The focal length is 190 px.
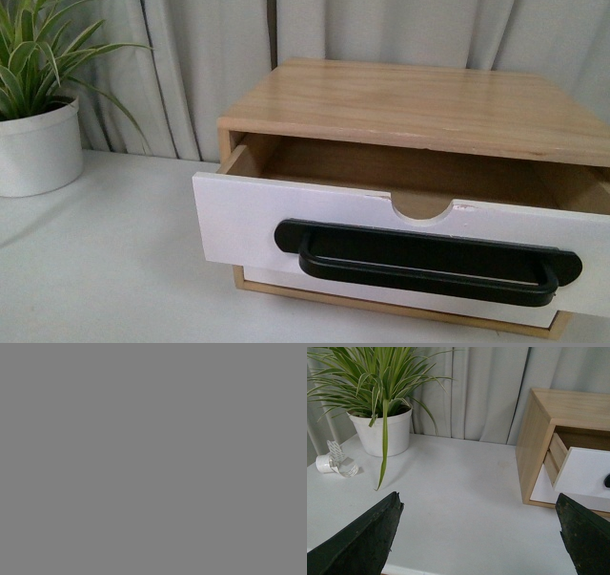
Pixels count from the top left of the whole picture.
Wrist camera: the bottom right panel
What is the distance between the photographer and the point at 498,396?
1.906 ft

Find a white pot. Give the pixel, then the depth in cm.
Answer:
[398,433], 54.9 cm

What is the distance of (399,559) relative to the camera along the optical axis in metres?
0.318

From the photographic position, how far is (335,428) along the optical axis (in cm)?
68.5

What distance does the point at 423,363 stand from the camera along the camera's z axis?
1.822 feet

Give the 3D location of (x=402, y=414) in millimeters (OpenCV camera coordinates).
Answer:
(-155, -136, 521)

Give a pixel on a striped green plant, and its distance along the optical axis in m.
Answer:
(378,380), 0.366 m

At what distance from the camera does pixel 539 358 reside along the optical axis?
50.6 cm

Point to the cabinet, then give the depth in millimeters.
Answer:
(536, 442), 392 millimeters

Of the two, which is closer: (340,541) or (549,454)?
(340,541)

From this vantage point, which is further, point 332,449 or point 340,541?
point 332,449

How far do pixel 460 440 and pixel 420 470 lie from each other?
228mm

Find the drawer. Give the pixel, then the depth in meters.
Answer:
[584, 472], 0.276 meters

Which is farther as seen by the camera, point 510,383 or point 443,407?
point 443,407

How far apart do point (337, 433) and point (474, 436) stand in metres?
0.508

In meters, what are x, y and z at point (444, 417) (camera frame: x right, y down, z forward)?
(-0.051, -0.160, 0.665)

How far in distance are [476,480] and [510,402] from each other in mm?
271

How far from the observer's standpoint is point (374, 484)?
472 millimetres

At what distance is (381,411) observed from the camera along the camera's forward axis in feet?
1.599

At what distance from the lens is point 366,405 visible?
0.472m

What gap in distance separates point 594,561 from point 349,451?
0.648 meters
